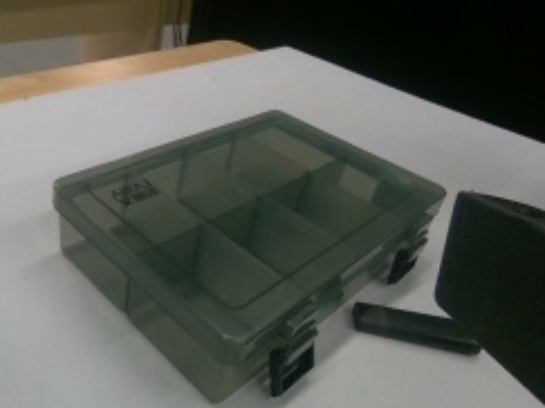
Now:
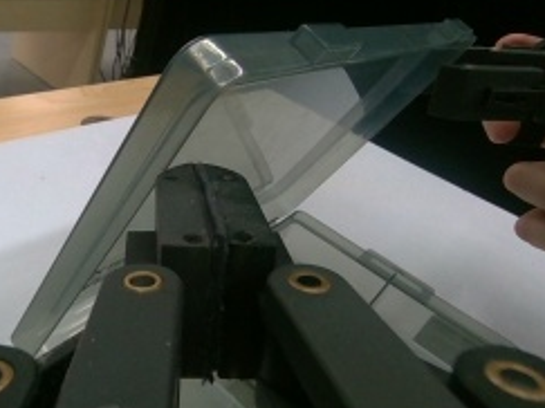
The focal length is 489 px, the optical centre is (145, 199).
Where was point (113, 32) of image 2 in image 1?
[169, 28]
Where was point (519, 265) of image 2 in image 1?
[508, 170]
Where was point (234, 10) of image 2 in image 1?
out of view
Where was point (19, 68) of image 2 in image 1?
hidden
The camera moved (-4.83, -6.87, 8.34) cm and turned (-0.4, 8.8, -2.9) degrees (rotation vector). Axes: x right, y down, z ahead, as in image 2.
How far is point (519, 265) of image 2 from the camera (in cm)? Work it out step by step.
Match in image 1: (508, 170)
Lens distortion: small
With the camera's turn undone = (508, 170) rotated by (0.4, -8.8, 2.9) degrees = (404, 184)
Disparity in x = 404 − 519 = -115 px
Pixels from centre = 404 − 145 = 259 px
Depth = (focal length × move right − pixels from centre × move ahead) ÷ disparity = (489 × (-4.83) − 259 × 8.34) ÷ (-115) = (-2361.87 − 2160.06) ÷ (-115) = -4521.93 ÷ (-115) = 39.3 cm
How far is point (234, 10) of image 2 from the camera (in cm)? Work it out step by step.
Match in image 1: out of view, so can't triangulate
Estimated depth ≈ 123.0 cm
